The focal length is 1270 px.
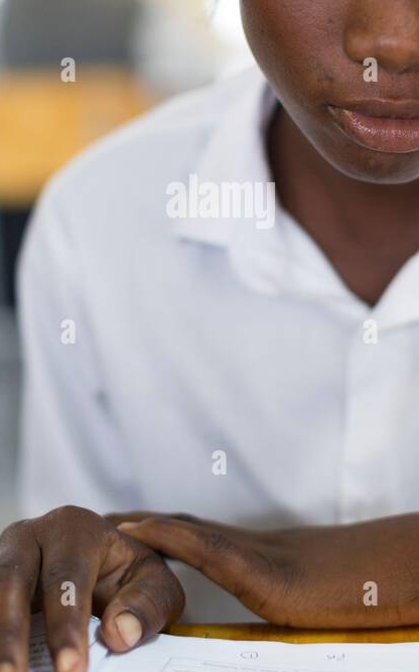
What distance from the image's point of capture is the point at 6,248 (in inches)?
105

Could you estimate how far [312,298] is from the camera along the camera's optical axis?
0.98 metres

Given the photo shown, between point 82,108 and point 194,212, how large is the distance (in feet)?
4.98

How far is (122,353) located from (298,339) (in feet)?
0.51

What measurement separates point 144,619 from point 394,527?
0.55ft

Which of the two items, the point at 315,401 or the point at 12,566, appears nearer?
the point at 12,566

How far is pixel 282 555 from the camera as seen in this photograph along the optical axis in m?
0.75

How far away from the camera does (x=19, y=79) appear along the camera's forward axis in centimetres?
293

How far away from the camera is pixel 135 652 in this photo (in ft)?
2.25

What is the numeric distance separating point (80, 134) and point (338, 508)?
164 centimetres

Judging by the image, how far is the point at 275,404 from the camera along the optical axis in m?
1.01

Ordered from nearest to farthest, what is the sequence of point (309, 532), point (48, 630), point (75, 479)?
point (48, 630), point (309, 532), point (75, 479)

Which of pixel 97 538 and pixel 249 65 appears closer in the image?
pixel 97 538

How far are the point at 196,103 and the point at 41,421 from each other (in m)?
0.31

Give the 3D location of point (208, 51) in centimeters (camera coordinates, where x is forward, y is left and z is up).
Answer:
(432, 0, 98)

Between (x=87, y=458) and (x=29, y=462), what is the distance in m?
0.06

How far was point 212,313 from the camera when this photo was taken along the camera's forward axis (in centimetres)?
103

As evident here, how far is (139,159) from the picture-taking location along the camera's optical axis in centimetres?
109

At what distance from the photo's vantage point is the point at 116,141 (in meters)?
1.12

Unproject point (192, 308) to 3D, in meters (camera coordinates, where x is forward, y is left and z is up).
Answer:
(1.04, 0.01, 0.02)

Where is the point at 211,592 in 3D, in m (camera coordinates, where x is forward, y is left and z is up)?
(0.94, 0.00, -0.19)

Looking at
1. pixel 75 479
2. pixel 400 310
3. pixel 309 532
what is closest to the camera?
pixel 309 532

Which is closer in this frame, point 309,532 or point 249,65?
point 309,532
